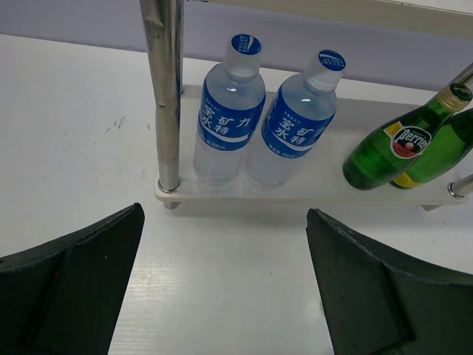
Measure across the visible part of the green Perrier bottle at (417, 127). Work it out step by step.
True size ≈ 18.5 cm
Edges: (349, 183), (467, 88)
Apparent size = √((467 − 349)² + (183 − 88)²) = 151 px
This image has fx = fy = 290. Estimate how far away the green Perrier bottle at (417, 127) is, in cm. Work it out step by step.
Depth = focal length × true size / apparent size = 290 × 18.5 / 151 = 35.5 cm
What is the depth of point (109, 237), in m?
0.110
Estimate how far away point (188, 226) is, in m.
0.433
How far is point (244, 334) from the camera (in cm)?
38.4
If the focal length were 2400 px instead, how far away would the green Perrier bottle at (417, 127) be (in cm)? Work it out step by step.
Depth = focal length × true size / apparent size = 2400 × 18.5 / 151 = 294.0 cm
